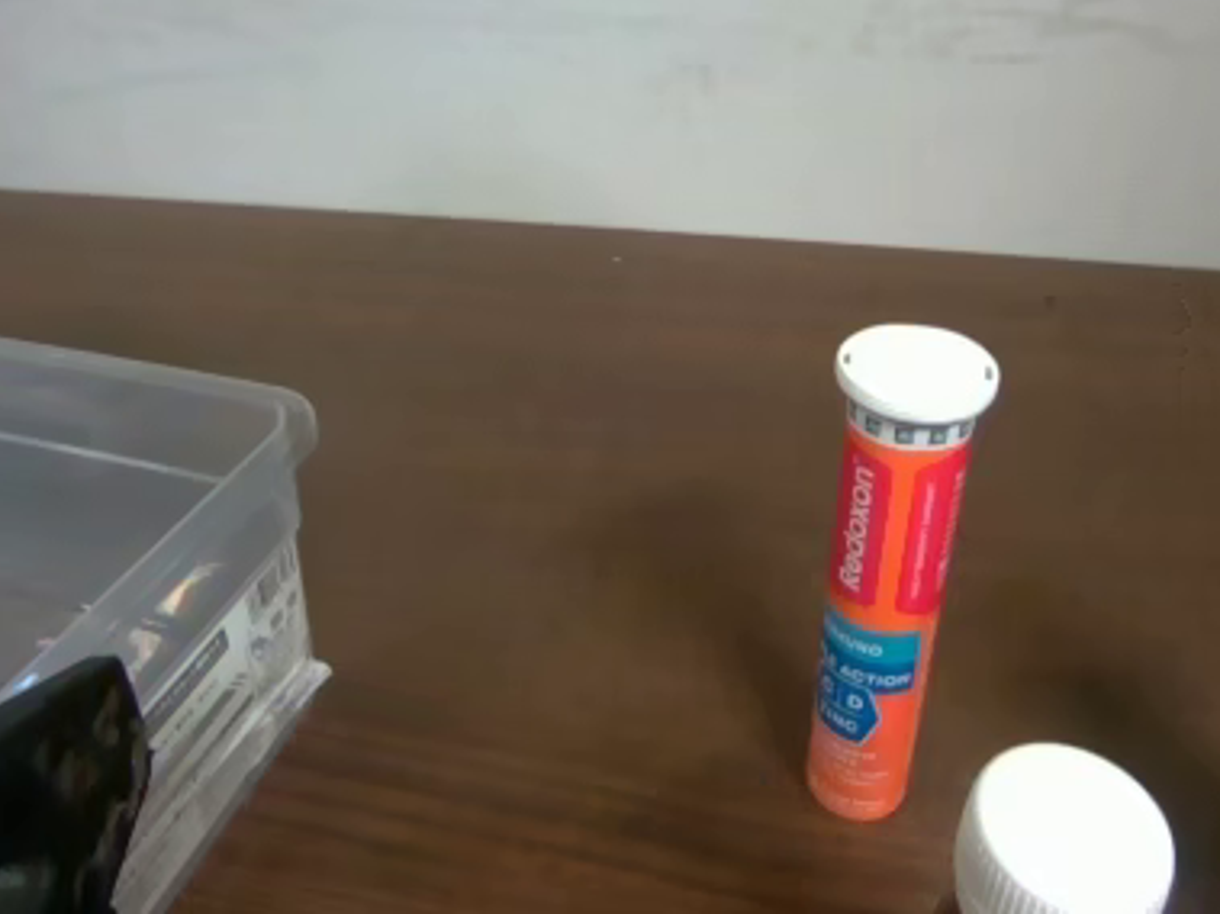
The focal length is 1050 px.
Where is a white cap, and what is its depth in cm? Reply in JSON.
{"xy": [1060, 831], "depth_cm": 15.1}
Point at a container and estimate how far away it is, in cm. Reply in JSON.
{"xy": [919, 378], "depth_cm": 22.0}
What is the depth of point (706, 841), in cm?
27.3
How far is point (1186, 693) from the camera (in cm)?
31.8
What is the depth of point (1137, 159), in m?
0.556
